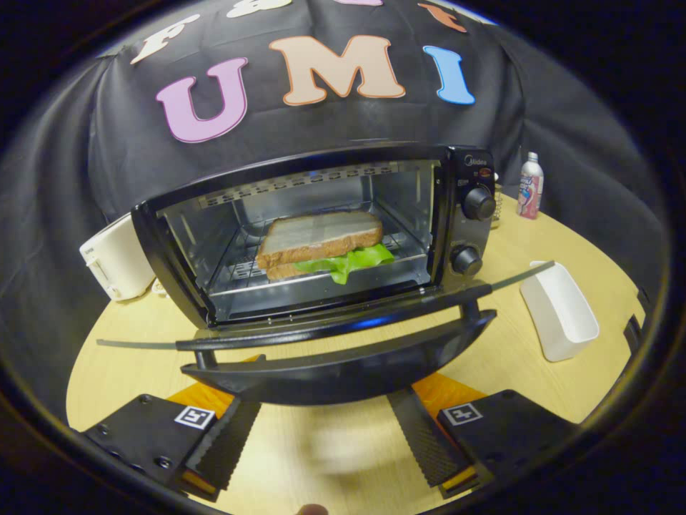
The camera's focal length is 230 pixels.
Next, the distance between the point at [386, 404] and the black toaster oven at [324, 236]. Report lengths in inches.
7.2 in

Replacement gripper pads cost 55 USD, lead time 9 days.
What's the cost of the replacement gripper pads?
They cost 55 USD.

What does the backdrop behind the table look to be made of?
Black fabric

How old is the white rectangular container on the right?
I can't tell its age from a photo.

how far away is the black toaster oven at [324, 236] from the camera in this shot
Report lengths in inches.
8.4 in

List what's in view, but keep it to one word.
Sandwich

